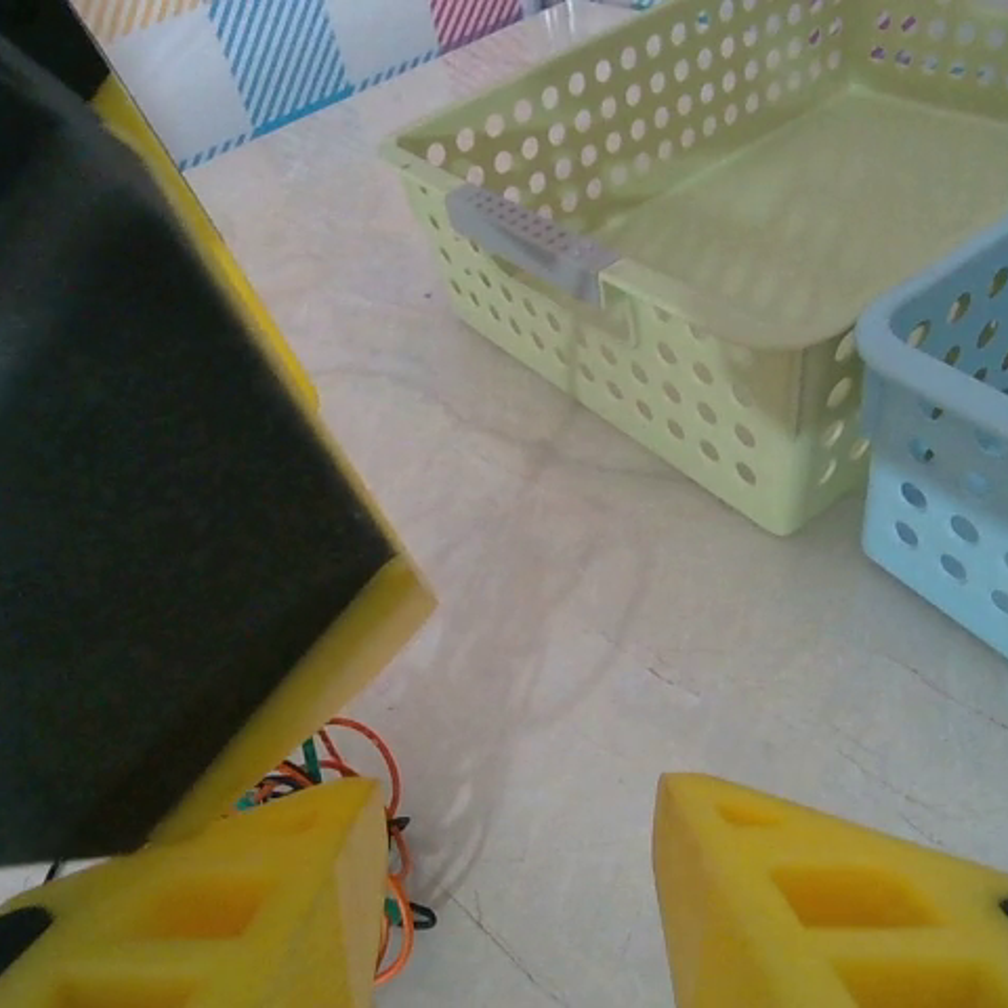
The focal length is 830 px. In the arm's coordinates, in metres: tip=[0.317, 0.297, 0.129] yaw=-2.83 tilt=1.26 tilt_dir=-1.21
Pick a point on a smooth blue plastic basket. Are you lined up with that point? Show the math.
Smooth blue plastic basket: pixel (992, 505)
Spot straight below the gripper: (517, 818)
Gap right in the picture ≈ 0.098 m
Gap up in the picture ≈ 0.087 m
Picture right, in the arm's axes = (cos(yaw), sin(yaw)) = (cos(-2.83), sin(-2.83)) = (-0.952, -0.307)
Picture up, in the arm's axes = (-sin(yaw), cos(yaw)) = (0.307, -0.952)
Move = gap right × picture right + gap up × picture up = 0.098 × (-0.952, -0.307) + 0.087 × (0.307, -0.952) = (-0.067, -0.113) m
Target = tip + move = (0.317, 0.297) + (-0.067, -0.113) = (0.250, 0.184) m
Distance to move = √((-0.067)² + (-0.113)²) = 0.131 m
Lined up (within 0.02 m)? 0.131 ≥ 0.02, so no
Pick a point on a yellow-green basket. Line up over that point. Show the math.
Yellow-green basket: pixel (666, 215)
Spot straight below the gripper: (517, 818)
Gap right in the picture ≈ 0.062 m
Gap up in the picture ≈ 0.335 m
Picture right, in the arm's axes = (cos(yaw), sin(yaw)) = (cos(-2.83), sin(-2.83)) = (-0.952, -0.307)
Picture up, in the arm's axes = (-sin(yaw), cos(yaw)) = (0.307, -0.952)
Move = gap right × picture right + gap up × picture up = 0.062 × (-0.952, -0.307) + 0.335 × (0.307, -0.952) = (0.044, -0.338) m
Target = tip + move = (0.317, 0.297) + (0.044, -0.338) = (0.361, -0.041) m
Distance to move = √(0.044² + (-0.338)²) = 0.341 m
Lined up to begin with (within 0.02 m)? 0.341 ≥ 0.02, so no
